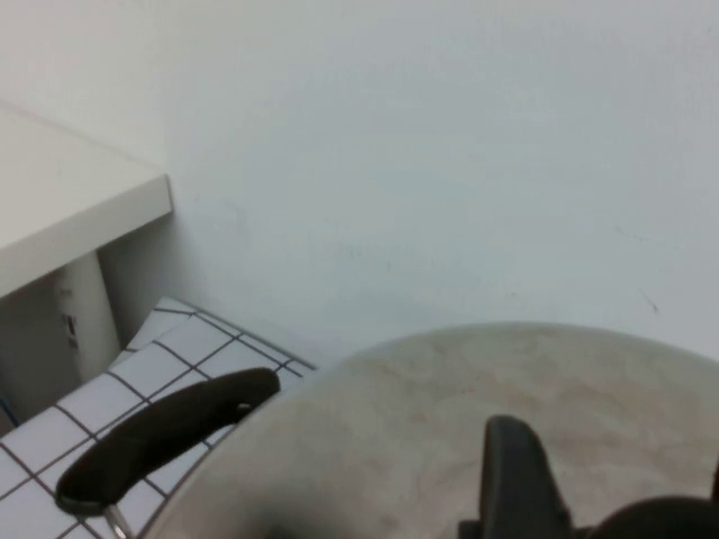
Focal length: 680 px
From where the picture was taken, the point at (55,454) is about 401 millimetres away.
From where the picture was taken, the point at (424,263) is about 404 millimetres away.
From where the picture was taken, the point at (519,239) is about 357 millimetres away.
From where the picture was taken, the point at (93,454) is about 218 millimetres away.
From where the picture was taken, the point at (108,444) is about 222 millimetres away.
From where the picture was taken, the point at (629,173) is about 311 millimetres away.
